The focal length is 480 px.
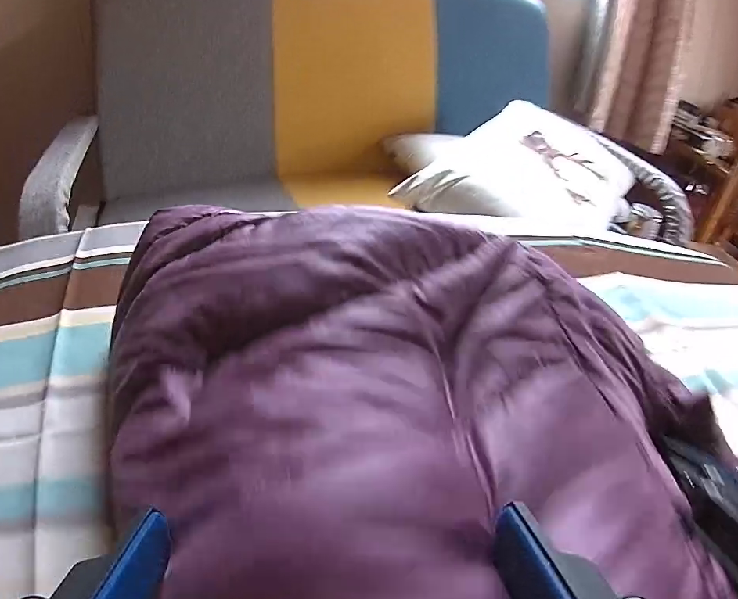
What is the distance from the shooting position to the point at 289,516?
0.10m

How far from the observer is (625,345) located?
7.67 inches

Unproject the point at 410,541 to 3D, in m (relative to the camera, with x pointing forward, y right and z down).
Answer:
(0.099, 0.010, 0.055)

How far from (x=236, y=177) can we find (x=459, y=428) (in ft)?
3.19

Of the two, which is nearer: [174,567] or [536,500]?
[174,567]

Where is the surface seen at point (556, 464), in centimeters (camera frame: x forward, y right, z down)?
(13.4, 5.9, 4.9)

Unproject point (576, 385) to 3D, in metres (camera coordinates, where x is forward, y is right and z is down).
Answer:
(0.161, 0.076, 0.028)

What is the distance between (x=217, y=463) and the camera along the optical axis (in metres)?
0.12

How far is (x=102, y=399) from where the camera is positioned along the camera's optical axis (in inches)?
7.96

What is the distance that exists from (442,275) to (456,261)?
14 millimetres

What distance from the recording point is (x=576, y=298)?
196 mm

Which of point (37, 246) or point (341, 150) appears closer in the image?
point (37, 246)

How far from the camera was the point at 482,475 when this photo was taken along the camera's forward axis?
0.412 feet

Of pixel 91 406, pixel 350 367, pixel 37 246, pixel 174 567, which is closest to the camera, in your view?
pixel 174 567

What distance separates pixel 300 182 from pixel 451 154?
0.36m

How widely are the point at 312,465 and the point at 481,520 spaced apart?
1.81 inches

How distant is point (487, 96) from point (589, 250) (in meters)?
0.85

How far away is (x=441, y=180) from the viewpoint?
731 mm

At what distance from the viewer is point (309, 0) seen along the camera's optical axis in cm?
89.9

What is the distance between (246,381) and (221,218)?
93 mm

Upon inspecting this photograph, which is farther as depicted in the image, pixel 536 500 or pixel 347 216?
pixel 347 216

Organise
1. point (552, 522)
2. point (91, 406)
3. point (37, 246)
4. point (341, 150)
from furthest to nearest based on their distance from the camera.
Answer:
point (341, 150) → point (37, 246) → point (91, 406) → point (552, 522)

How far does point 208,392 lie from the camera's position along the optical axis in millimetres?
139
